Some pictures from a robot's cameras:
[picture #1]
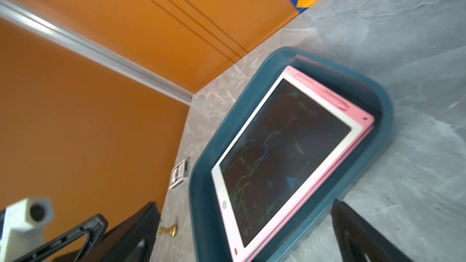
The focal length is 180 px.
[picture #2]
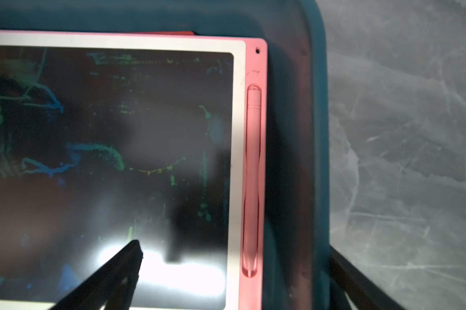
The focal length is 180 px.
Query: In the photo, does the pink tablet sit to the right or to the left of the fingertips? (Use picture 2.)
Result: Left.
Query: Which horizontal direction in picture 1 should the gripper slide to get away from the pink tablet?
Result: Left.
